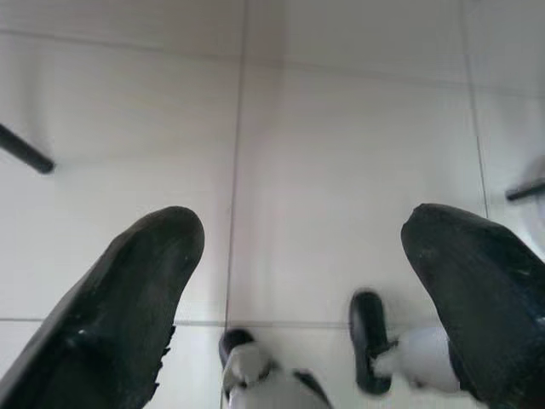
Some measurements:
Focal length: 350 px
### At what distance from the camera does the spot at x=491, y=285 appear?
Roughly 6.6 centimetres from the viewpoint.

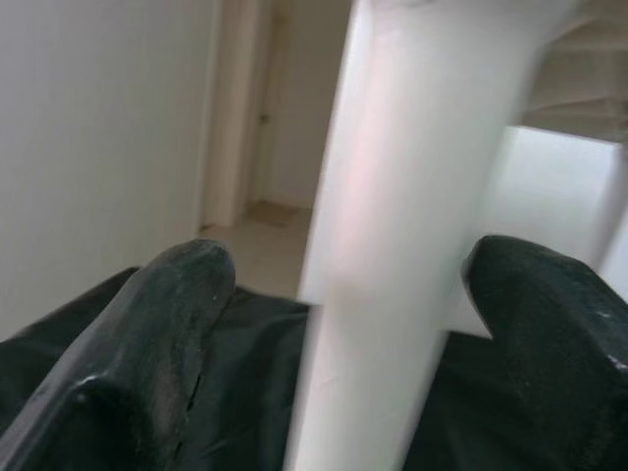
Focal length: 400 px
### At what distance from the camera does the spot at x=152, y=270 appear?
Roughly 7.2 centimetres from the viewpoint.

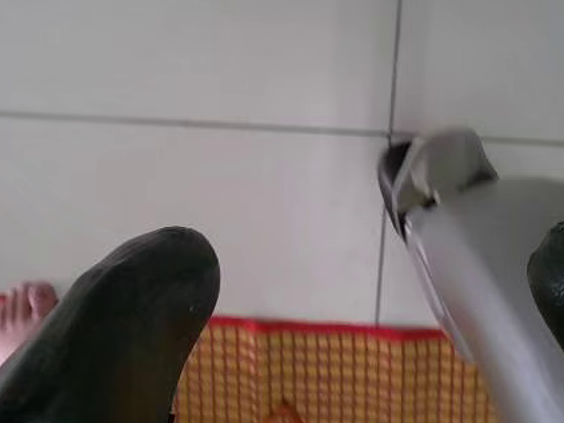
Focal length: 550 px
### At what distance from the camera does the spot at x=376, y=235 appear?
Roughly 60.2 centimetres from the viewpoint.

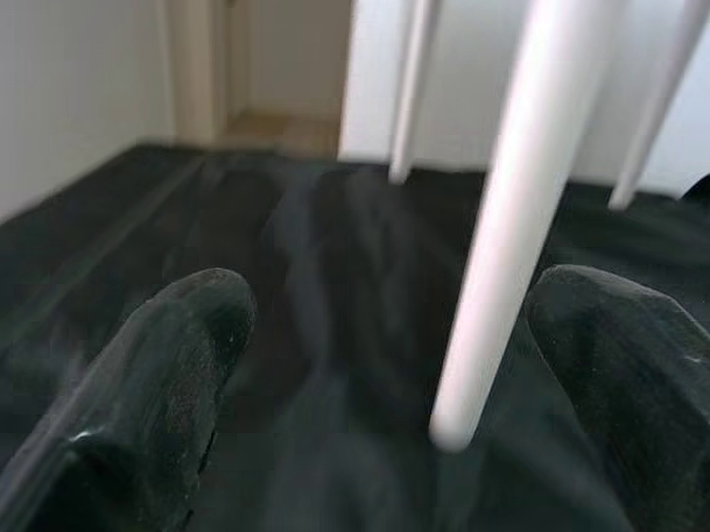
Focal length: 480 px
### At what distance from the camera does the spot at x=141, y=394 appear?
Roughly 5.9 centimetres from the viewpoint.

